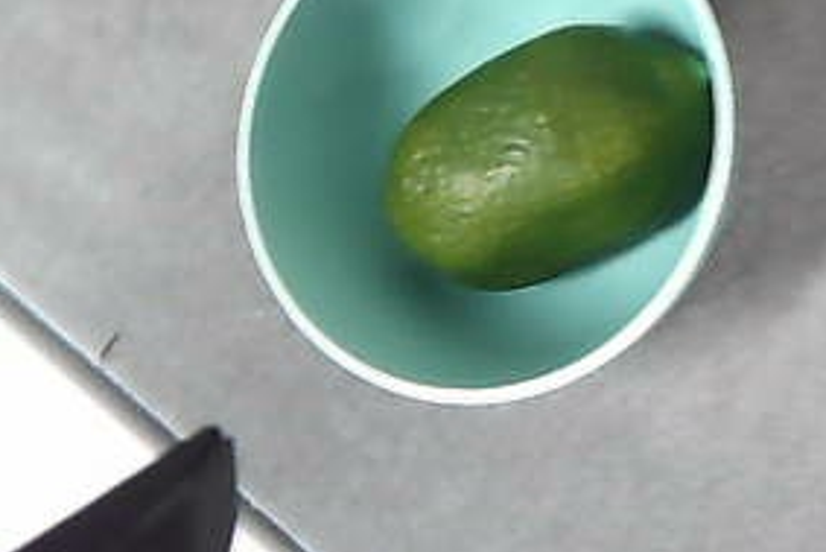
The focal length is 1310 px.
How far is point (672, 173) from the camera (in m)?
0.299
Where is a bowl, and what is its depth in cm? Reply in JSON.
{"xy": [322, 68], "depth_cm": 32.6}
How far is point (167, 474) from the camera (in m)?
0.110
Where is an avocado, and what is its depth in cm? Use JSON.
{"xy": [550, 159], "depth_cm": 29.2}
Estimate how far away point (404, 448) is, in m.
0.347
